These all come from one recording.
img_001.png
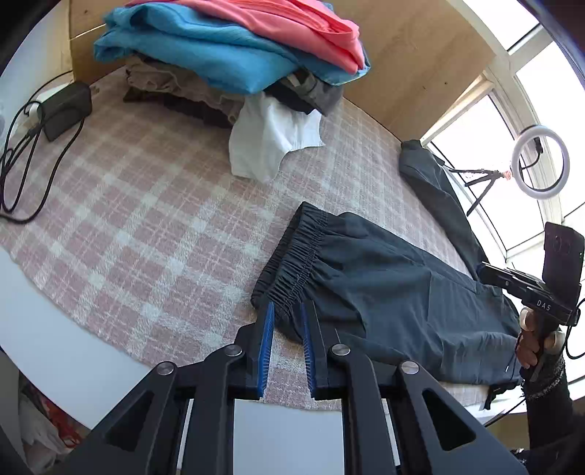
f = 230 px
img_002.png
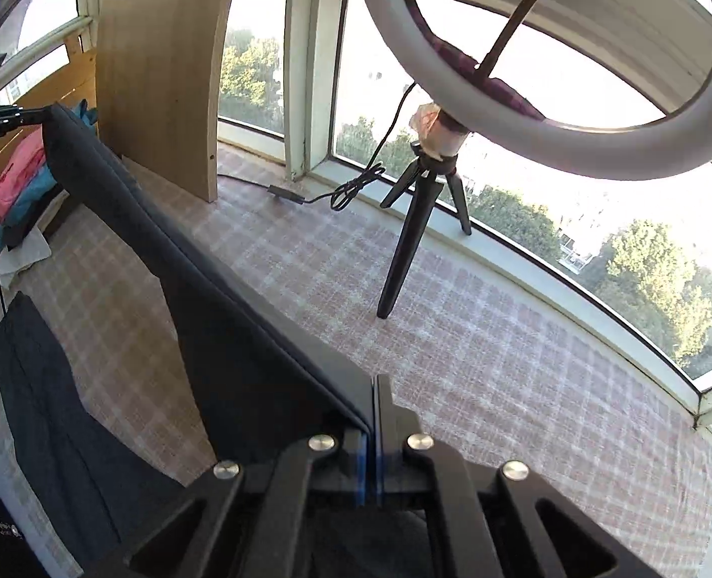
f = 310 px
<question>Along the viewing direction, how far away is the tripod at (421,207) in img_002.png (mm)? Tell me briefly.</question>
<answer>Its depth is about 265 mm.</answer>
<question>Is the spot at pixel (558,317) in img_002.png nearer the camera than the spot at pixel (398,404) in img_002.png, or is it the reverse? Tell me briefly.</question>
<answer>The spot at pixel (398,404) in img_002.png, by the look of it.</answer>
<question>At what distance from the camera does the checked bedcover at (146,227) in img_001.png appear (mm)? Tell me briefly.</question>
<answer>Roughly 128 mm from the viewpoint.</answer>
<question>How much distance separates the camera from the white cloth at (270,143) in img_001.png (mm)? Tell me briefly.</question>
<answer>Maybe 181 mm.</answer>
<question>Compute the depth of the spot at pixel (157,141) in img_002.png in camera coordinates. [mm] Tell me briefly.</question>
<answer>The camera is 406 mm from the spot at pixel (157,141) in img_002.png.</answer>
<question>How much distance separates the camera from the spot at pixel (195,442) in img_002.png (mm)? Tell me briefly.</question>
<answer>Maybe 242 mm.</answer>
